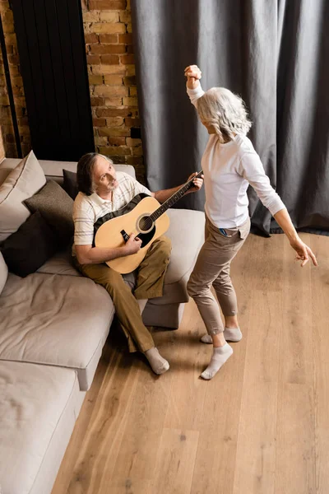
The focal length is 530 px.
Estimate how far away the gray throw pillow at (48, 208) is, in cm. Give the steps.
Opposite edges: (28, 198), (72, 241)
Physical size ≈ 32.2 cm
Size in pixels = √((72 − 28)² + (241 − 198)²) = 62 px
Depth = focal length × physical size ÷ size in pixels = 530 × 32.2 ÷ 62 = 275.3 cm
